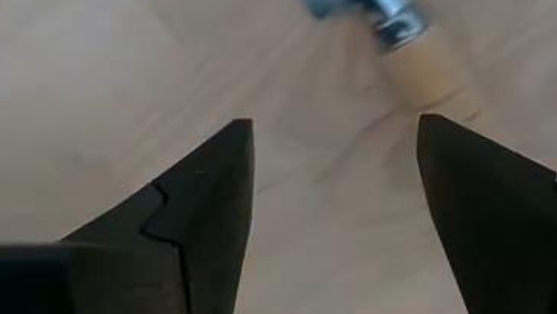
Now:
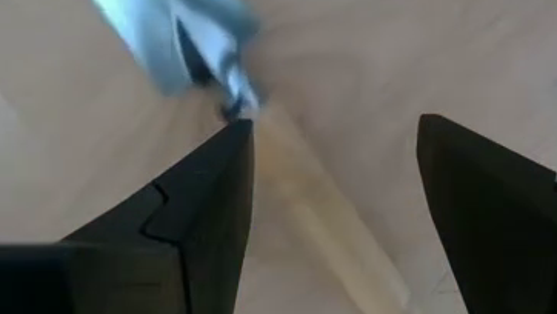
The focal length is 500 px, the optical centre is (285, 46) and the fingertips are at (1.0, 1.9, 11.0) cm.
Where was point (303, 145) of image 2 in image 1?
[462, 70]
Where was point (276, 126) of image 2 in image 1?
[432, 48]
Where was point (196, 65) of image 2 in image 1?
out of view
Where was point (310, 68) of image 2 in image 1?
out of view
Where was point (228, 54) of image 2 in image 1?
out of view
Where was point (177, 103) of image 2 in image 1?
[328, 26]
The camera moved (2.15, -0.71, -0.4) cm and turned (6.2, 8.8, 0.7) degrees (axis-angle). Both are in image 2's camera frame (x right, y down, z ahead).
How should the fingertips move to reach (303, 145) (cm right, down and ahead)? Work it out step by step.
In image 1: (462, 70)
Lens distortion: small
Without the rotation = (462, 70) rotated by (-6.2, -8.8, -0.7) degrees = (381, 121)
Shift in x = 381 − 303 = 78 px
Pixels from centre = 381 − 285 = 96 px
Depth = (focal length × move right − pixels from centre × move ahead) ÷ shift = (500 × 2.15 − 96 × (-0.4)) ÷ 78 = (1075 − (-38.4)) ÷ 78 = 1113.4 ÷ 78 = 14.3 cm
Right of the camera = (x − centre x) × depth ÷ focal length = (303 − 285) × 14.3 ÷ 500 = 0.5 cm
Down from the camera = (y − centre y) × depth ÷ focal length = (145 − 46) × 14.3 ÷ 500 = 2.8 cm
Offset = (right, down, depth) − fingertips = (0.5, 2.8, 14.3) − (1.0, 1.9, 11.0) = (-0.5, 0.9, 3.3) cm
Would the fingertips close on that exact spot? no
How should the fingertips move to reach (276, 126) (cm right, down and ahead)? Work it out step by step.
In image 1: (432, 48)
Lens distortion: small
Without the rotation = (432, 48) rotated by (-6.2, -8.8, -0.7) degrees = (352, 100)
Shift in x = 352 − 276 = 76 px
Pixels from centre = 352 − 285 = 67 px
Depth = (focal length × move right − pixels from centre × move ahead) ÷ shift = (500 × 2.15 − 67 × (-0.4)) ÷ 76 = (1075 − (-26.8)) ÷ 76 = 1101.8 ÷ 76 = 14.5 cm
Right of the camera = (x − centre x) × depth ÷ focal length = (276 − 285) × 14.5 ÷ 500 = -0.3 cm
Down from the camera = (y − centre y) × depth ÷ focal length = (126 − 46) × 14.5 ÷ 500 = 2.3 cm
Offset = (right, down, depth) − fingertips = (-0.3, 2.3, 14.5) − (1.0, 1.9, 11.0) = (-1.3, 0.4, 3.5) cm
Would the fingertips close on that exact spot? no
